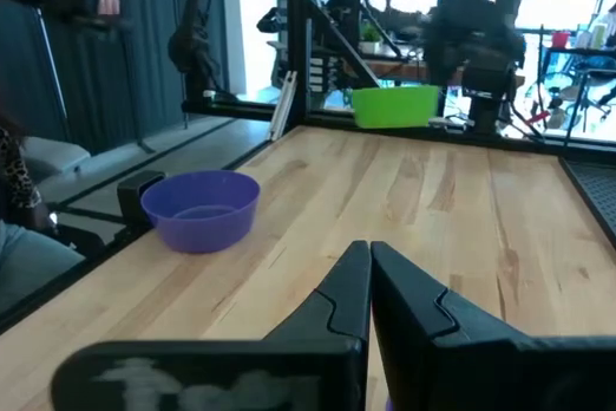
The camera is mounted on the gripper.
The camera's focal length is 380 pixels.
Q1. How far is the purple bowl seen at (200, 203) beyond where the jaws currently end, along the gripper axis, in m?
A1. 0.325

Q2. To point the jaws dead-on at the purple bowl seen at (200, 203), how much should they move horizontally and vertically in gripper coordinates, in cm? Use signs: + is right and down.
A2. -17.9, 11.2

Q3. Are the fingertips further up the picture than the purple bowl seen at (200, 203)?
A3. no

